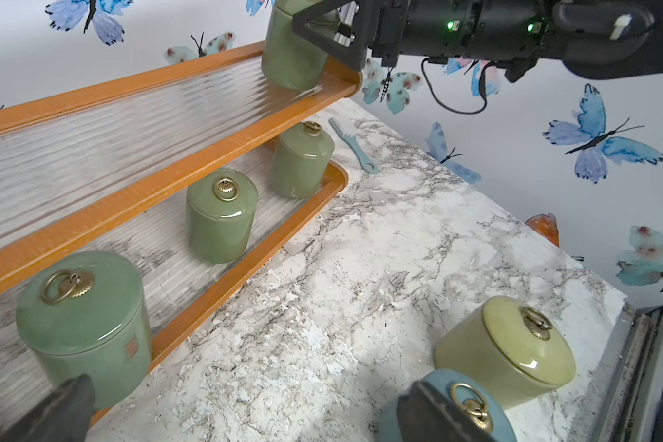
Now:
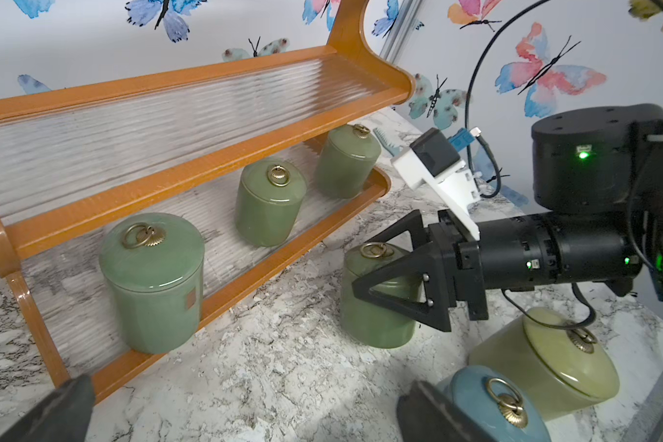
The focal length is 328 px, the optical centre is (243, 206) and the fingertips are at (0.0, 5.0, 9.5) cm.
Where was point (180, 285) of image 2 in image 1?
[118, 335]
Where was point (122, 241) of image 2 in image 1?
[42, 295]
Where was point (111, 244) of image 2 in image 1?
[32, 300]
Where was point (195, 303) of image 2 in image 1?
[139, 348]
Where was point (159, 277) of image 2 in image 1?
[91, 330]
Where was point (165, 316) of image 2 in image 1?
[105, 369]
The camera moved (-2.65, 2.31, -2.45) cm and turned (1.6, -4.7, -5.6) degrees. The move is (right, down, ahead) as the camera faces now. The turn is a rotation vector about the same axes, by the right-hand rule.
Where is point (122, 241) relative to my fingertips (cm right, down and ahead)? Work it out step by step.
Match in image 1: (42, 295)
Lens distortion: small
Without the rotation = (42, 295) rotated by (-1.6, 4.7, 5.6) degrees = (68, 283)
Parallax in x = 68 - 122 = -54 px
Pixels from centre = 68 - 243 = -175 px
Depth = (focal length * move right - pixels from centre * move ahead) / parallax = (328 * (-2.65) - (-175) * (-2.45)) / (-54) = (-869.2 - 428.75) / (-54) = -1297.95 / (-54) = 24.0 cm
Right of the camera ≈ -8.9 cm
Down from the camera ≈ 2.4 cm
Offset = (right, down, depth) - fingertips = (-8.9, 2.4, 24.0) - (0.0, 5.0, 9.5) = (-8.9, -2.6, 14.5) cm
Between the fingers? no
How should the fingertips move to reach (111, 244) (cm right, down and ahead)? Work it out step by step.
Match in image 1: (32, 300)
Lens distortion: small
Without the rotation = (32, 300) rotated by (-1.6, 4.7, 5.6) degrees = (59, 286)
Parallax in x = 59 - 111 = -52 px
Pixels from centre = 59 - 243 = -184 px
Depth = (focal length * move right - pixels from centre * move ahead) / parallax = (328 * (-2.65) - (-184) * (-2.45)) / (-52) = (-869.2 - 450.8) / (-52) = -1320 / (-52) = 25.4 cm
Right of the camera = (x - centre x) * depth / focal length = (111 - 243) * 25.4 / 328 = -10.2 cm
Down from the camera = (y - centre y) * depth / focal length = (244 - 206) * 25.4 / 328 = 2.9 cm
Offset = (right, down, depth) - fingertips = (-10.2, 2.9, 25.4) - (0.0, 5.0, 9.5) = (-10.2, -2.1, 15.9) cm
Between the fingers? no
